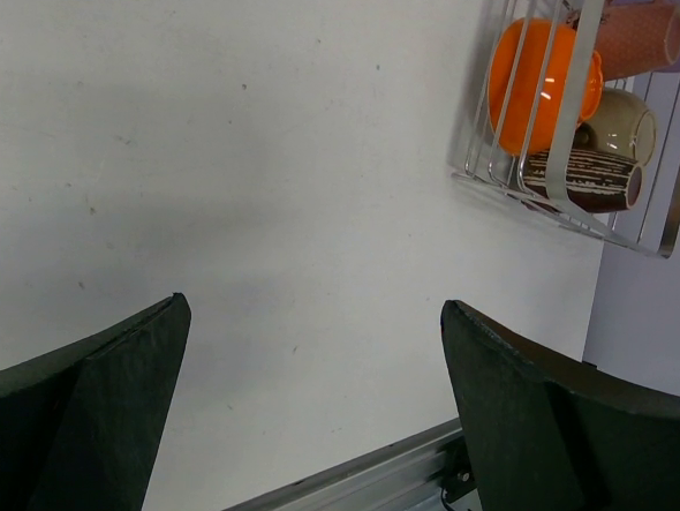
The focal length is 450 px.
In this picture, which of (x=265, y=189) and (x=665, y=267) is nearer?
(x=265, y=189)

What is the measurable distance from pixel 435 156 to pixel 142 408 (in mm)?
327

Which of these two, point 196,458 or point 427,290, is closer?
point 196,458

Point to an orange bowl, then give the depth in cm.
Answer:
(524, 75), 35.4 cm

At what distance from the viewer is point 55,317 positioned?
0.221 meters

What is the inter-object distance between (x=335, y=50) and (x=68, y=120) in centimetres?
17.3

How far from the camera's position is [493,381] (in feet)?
0.333

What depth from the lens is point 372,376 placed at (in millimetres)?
385

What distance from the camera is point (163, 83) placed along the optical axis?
0.234m

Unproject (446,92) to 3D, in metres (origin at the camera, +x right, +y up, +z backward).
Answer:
(0.090, 0.137, -0.381)

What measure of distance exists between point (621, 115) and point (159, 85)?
42.5 cm

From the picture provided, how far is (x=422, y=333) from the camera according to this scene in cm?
41.9

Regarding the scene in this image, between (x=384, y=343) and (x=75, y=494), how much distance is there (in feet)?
1.037

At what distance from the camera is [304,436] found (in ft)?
1.135

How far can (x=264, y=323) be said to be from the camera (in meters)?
0.303

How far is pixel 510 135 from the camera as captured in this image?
0.382m

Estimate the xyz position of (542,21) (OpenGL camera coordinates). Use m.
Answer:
(0.164, 0.190, -0.365)
